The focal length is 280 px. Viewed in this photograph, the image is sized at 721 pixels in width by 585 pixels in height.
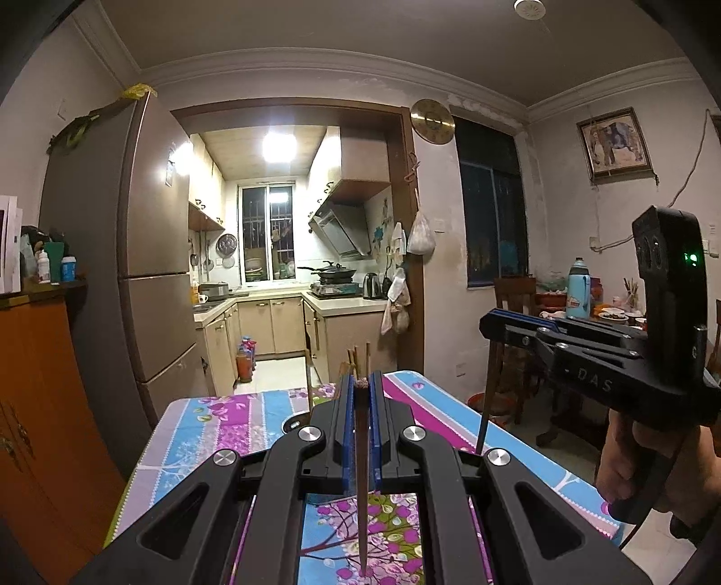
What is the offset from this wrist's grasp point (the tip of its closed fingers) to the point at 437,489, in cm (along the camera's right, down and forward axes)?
(1.9, 1.0, -7.5)

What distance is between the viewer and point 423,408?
637 millimetres

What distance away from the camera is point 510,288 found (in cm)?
185.3

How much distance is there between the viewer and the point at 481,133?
180.8 centimetres

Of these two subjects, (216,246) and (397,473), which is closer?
(397,473)

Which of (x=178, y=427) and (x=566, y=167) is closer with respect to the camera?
(x=178, y=427)

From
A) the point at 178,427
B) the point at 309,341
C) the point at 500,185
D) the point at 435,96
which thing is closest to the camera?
the point at 178,427

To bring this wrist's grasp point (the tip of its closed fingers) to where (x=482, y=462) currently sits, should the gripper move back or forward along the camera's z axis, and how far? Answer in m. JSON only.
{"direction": "back", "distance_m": 0.066}

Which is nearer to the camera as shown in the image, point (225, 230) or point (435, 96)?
point (435, 96)

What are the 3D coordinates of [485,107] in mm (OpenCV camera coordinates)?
(1042, -1638, 1672)

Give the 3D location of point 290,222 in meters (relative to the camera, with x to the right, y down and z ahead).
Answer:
(-0.932, -1.138, 3.585)

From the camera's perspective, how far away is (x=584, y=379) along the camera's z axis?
0.10m

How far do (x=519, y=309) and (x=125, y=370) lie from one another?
2.36m

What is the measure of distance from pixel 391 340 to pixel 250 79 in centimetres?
202.9

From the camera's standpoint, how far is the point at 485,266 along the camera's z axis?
1910mm

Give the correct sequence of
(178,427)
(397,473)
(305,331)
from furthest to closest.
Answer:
1. (305,331)
2. (178,427)
3. (397,473)

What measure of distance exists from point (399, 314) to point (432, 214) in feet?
2.18

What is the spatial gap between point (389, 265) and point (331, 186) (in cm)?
75.6

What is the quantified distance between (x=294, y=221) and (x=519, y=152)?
286.4cm

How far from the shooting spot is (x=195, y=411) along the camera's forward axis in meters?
0.61

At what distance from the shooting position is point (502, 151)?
1.89 m

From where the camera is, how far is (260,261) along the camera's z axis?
3517mm

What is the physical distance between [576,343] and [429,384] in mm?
690

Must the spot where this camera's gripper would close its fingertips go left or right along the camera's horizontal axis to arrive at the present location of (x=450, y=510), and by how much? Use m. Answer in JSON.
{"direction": "right", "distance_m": 0.021}

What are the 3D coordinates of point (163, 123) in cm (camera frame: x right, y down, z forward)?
(-77.4, -72.4, 70.5)

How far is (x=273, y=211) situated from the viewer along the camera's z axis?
3486 millimetres

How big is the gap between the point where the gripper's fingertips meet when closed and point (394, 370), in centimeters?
195.1
